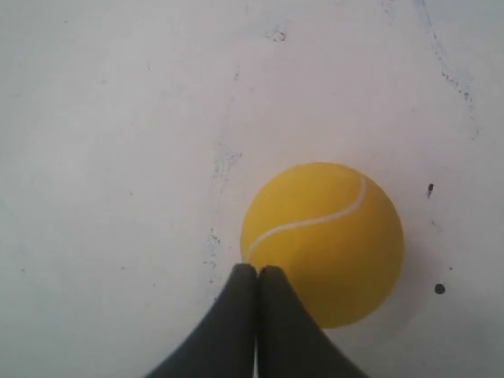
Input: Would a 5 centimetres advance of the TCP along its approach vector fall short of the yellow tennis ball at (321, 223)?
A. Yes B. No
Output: B
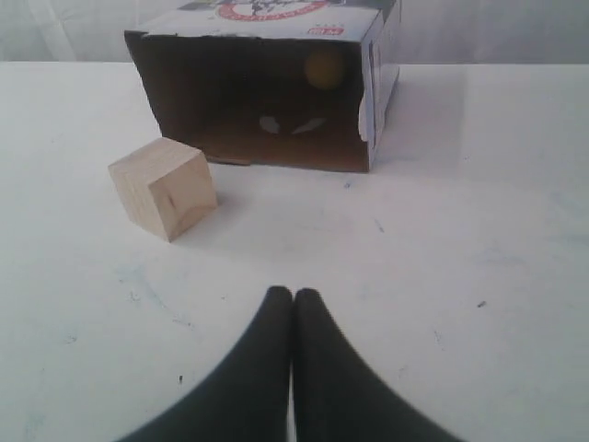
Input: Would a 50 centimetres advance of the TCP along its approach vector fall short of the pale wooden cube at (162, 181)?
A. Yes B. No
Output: B
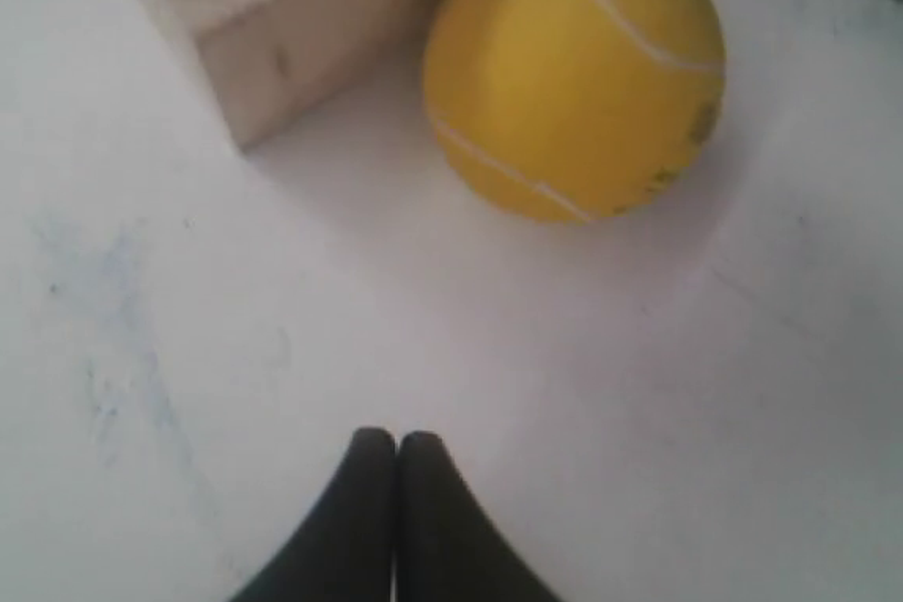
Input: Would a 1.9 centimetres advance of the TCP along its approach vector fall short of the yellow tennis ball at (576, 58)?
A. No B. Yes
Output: B
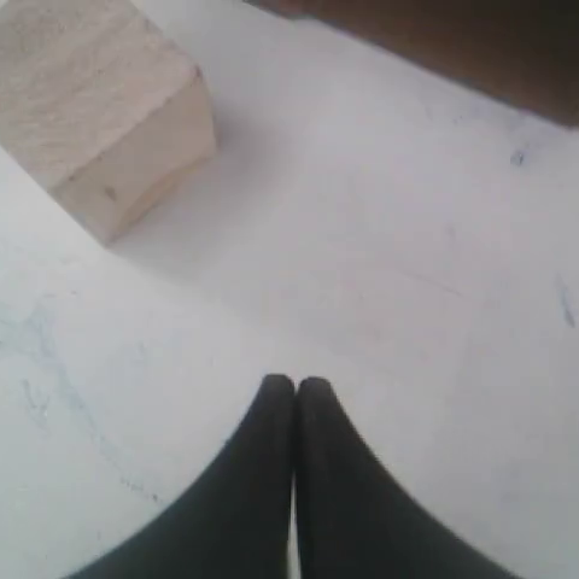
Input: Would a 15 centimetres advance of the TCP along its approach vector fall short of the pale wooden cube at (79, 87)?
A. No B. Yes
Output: A
